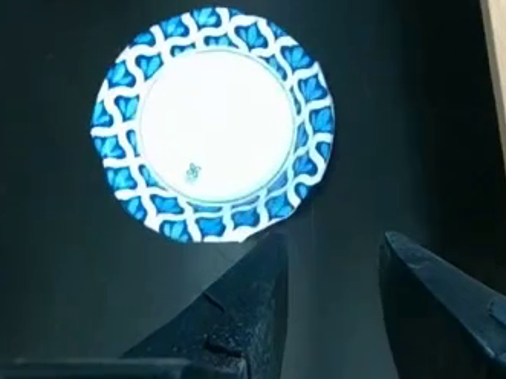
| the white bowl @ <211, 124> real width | 18.2 cm |
